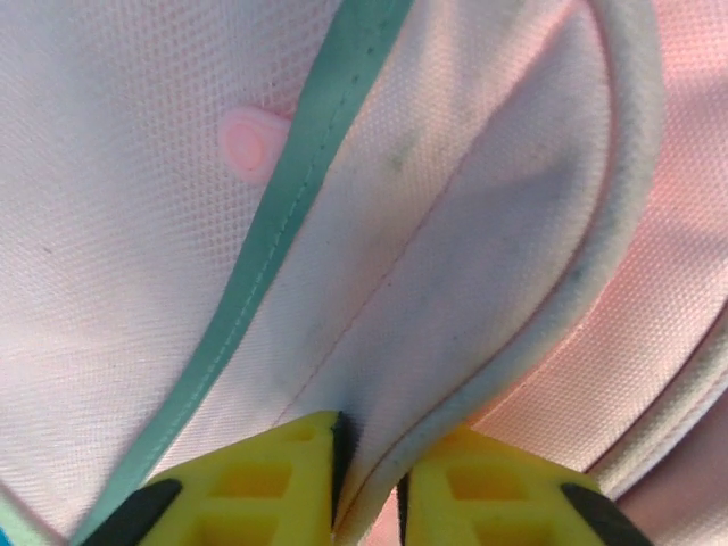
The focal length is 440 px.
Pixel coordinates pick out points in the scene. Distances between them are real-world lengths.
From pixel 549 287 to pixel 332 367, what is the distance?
0.05m

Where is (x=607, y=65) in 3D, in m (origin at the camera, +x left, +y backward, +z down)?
(-0.036, -0.064, -0.030)

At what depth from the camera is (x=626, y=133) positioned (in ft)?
0.22

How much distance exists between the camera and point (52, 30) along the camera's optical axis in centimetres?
8.9

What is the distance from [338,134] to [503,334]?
0.04 metres

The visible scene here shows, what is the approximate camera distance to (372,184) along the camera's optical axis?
0.08 m

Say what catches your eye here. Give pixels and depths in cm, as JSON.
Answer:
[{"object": "thin bag", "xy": [137, 284], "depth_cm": 10.7}]

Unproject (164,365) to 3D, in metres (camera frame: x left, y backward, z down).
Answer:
(0.052, -0.115, 0.024)

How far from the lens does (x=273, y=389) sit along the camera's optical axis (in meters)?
0.10

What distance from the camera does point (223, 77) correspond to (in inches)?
3.28

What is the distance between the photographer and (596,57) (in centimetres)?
6.4

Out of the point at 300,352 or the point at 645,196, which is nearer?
the point at 645,196

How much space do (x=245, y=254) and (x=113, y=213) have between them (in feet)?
0.11

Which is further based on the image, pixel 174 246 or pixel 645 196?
pixel 174 246

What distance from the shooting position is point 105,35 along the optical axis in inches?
3.37

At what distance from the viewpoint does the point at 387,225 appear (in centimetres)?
8.2
